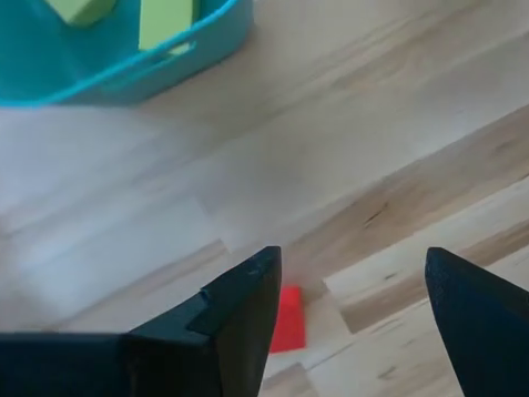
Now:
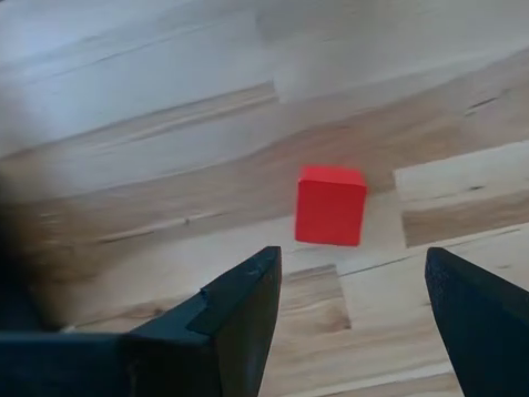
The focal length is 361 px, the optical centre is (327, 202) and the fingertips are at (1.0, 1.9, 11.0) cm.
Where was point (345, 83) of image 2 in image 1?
[272, 227]
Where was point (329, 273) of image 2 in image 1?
[298, 370]
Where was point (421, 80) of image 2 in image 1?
[325, 211]
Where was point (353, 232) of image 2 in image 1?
[299, 337]
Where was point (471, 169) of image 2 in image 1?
[382, 263]
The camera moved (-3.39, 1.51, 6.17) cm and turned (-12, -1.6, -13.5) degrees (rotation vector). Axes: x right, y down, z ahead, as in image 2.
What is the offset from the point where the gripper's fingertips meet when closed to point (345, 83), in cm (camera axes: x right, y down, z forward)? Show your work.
Same point in image 1: (272, 227)
Lens distortion: small
Corrected for the turn = (272, 227) rotated by (12, 1.6, 13.5) degrees = (286, 139)
Parallax in x = 286 - 345 = -59 px
Pixels from centre = 286 - 327 = -41 px
Depth = (focal length * move right - pixels from centre * move ahead) / parallax = (361 * (-3.39) - (-41) * 6.17) / (-59) = (-1223.79 - (-252.97)) / (-59) = -970.82 / (-59) = 16.5 cm
Right of the camera = (x - centre x) * depth / focal length = (345 - 327) * 16.5 / 361 = 0.8 cm
Down from the camera = (y - centre y) * depth / focal length = (83 - 202) * 16.5 / 361 = -5.4 cm
From the fingertips = (right, down, depth) - fingertips = (0.8, -5.4, 16.5) - (1.0, 1.9, 11.0) = (-0.2, -7.3, 5.5) cm
Is that point where the fingertips would close? no
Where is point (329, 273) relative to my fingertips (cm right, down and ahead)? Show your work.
Same point in image 1: (298, 370)
Lens distortion: small
Corrected for the turn = (298, 370) rotated by (12, 1.6, 13.5) degrees = (282, 276)
Parallax in x = 282 - 329 = -47 px
Pixels from centre = 282 - 327 = -45 px
Depth = (focal length * move right - pixels from centre * move ahead) / parallax = (361 * (-3.39) - (-45) * 6.17) / (-47) = (-1223.79 - (-277.65)) / (-47) = -946.14 / (-47) = 20.1 cm
Right of the camera = (x - centre x) * depth / focal length = (329 - 327) * 20.1 / 361 = 0.1 cm
Down from the camera = (y - centre y) * depth / focal length = (273 - 202) * 20.1 / 361 = 4.0 cm
From the fingertips = (right, down, depth) - fingertips = (0.1, 4.0, 20.1) - (1.0, 1.9, 11.0) = (-0.9, 2.1, 9.1) cm
Is that point where the fingertips would close? no
